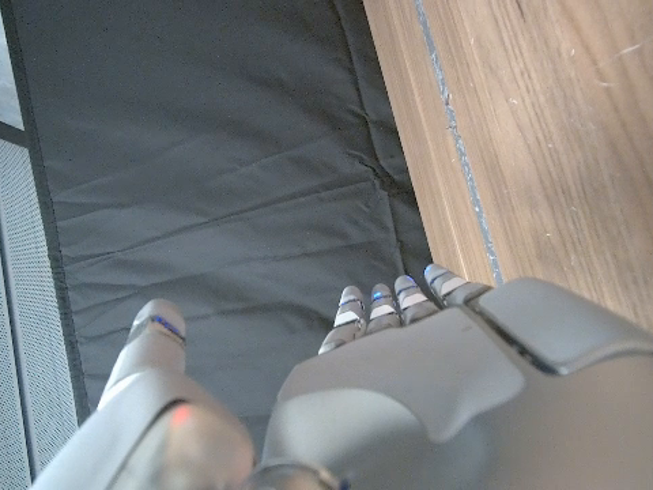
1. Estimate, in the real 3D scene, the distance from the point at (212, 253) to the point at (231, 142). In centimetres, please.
22.4
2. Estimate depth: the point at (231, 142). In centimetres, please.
66.3
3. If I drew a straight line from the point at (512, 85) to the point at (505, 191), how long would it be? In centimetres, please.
7.0
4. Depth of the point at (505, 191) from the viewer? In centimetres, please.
22.6
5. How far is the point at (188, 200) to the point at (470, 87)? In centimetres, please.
60.3
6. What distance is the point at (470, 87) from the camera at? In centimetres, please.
24.4
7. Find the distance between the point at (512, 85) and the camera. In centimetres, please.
18.9
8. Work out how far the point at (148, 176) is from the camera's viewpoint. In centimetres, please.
70.2
